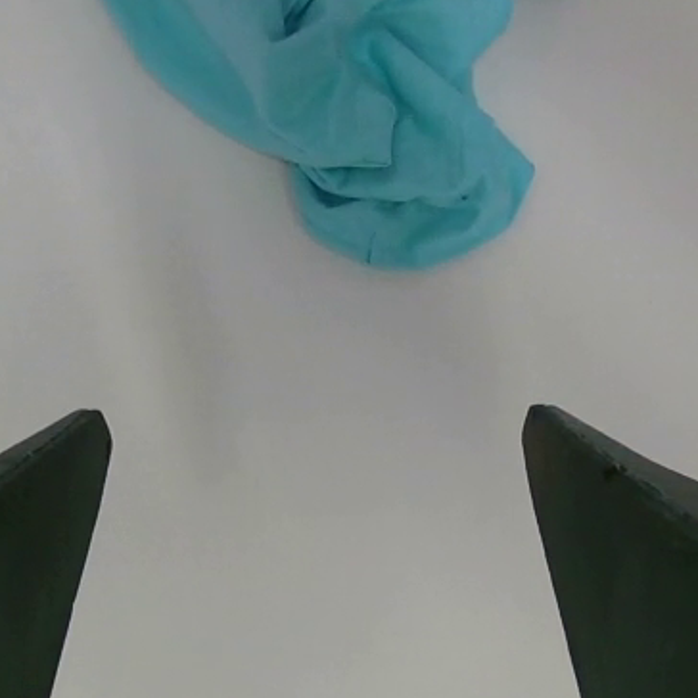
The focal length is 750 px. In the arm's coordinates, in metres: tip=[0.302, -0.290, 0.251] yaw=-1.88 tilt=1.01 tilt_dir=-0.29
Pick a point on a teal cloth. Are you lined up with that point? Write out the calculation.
Teal cloth: pixel (317, 10)
Going straight down, the gripper lands at: (331, 430)
Error right in the picture ≈ -0.003 m
Error up in the picture ≈ 0.182 m
Picture right, in the arm's axes = (cos(yaw), sin(yaw)) = (cos(-1.88), sin(-1.88)) = (-0.304, -0.953)
Picture up, in the arm's axes = (-sin(yaw), cos(yaw)) = (0.953, -0.304)
Move = error right × picture right + error up × picture up = -0.003 × (-0.304, -0.953) + 0.182 × (0.953, -0.304) = (0.174, -0.052) m
Goal = tip + move = (0.302, -0.290) + (0.174, -0.052) = (0.476, -0.342) m
Distance to move = √(0.174² + (-0.052)²) = 0.182 m
Lined up (within 0.02 m)? 0.182 ≥ 0.02, so no
